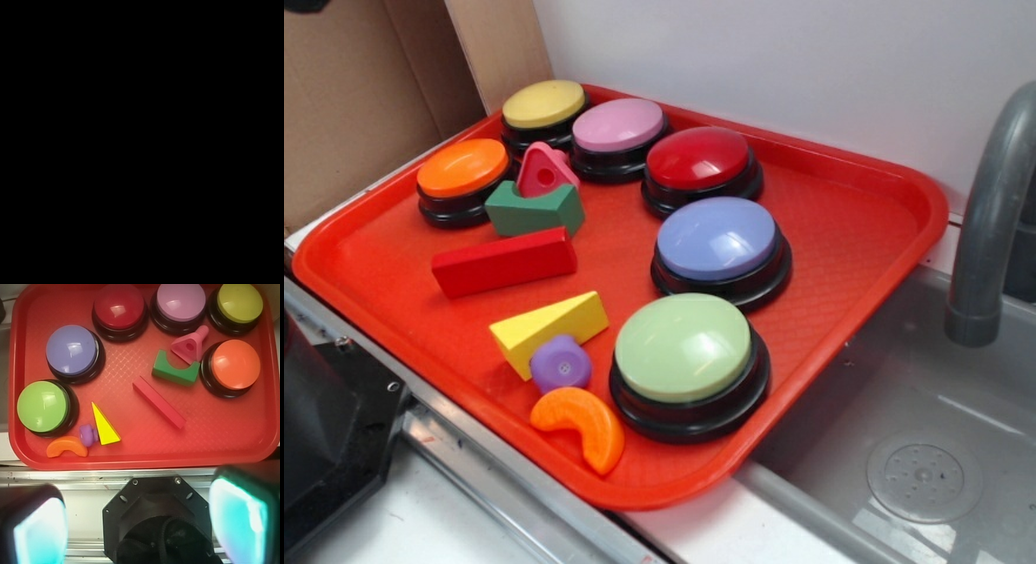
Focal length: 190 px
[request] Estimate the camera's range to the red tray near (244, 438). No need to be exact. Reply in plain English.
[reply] Somewhere near 29 cm.
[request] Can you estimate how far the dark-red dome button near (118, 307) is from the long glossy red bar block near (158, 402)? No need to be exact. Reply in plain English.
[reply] Looks like 14 cm.
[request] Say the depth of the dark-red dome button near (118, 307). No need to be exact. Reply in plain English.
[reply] Its depth is about 26 cm.
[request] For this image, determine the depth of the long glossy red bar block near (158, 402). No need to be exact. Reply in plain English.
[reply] It's roughly 26 cm from the lens.
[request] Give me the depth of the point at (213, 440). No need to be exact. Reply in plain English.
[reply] About 29 cm from the camera.
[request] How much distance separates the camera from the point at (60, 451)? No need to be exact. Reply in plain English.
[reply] 28 cm.
